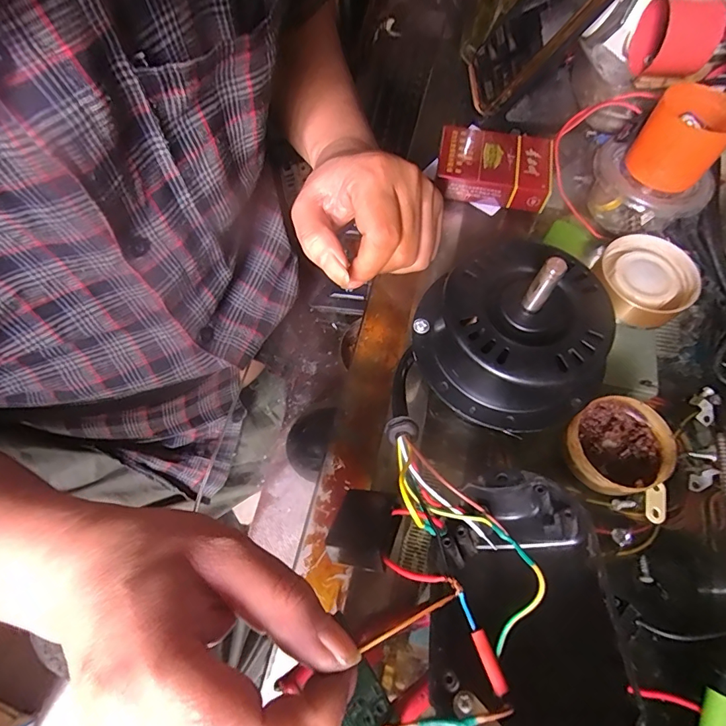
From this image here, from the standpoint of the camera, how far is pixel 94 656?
14.4cm

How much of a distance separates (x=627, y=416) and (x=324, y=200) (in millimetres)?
234

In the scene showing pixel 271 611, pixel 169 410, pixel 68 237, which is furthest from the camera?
pixel 169 410

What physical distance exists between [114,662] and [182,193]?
0.795 ft

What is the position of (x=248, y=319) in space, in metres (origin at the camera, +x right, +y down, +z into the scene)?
(-0.099, -0.038, 0.382)

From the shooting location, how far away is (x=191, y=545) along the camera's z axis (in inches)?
6.94

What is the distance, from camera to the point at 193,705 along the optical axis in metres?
0.131

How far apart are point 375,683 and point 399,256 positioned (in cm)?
21.9

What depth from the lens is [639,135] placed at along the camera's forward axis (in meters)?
0.306

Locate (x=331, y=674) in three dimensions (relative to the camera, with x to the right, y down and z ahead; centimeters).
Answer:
(-1.1, 10.9, 15.3)

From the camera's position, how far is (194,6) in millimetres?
216

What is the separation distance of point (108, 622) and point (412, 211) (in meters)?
0.251

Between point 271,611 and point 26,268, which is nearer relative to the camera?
point 271,611

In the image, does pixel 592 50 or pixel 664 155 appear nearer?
pixel 664 155

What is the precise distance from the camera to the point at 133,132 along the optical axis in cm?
22.8

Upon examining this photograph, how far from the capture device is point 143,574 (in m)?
0.160

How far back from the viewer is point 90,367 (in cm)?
32.3

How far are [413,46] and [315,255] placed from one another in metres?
0.521

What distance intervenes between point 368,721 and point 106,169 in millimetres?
275

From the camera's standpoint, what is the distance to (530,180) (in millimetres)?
332

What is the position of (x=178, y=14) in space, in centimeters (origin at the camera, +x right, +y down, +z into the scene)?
(-8.9, -16.9, 21.3)

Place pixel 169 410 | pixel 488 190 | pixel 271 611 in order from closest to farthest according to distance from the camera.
pixel 271 611 < pixel 488 190 < pixel 169 410

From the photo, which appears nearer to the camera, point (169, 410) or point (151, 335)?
point (151, 335)
